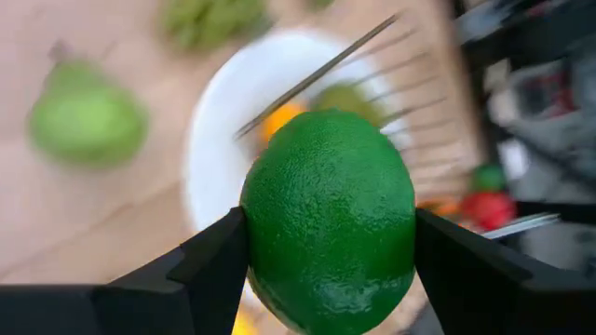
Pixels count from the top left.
The distance from the green pear at column 85, row 115 to point column 424, row 216 is 23.1cm.
The distance of point column 226, row 316 from point column 378, row 124 is about 30.1cm.
The distance between the lens and the green pear at column 85, row 115 is 21.2cm.
Checking point column 350, row 197 against point column 378, row 124, the farther from the camera turns out to be point column 378, row 124.
A straight line from point column 270, row 152 to point column 520, row 239 would be 89.1cm long.
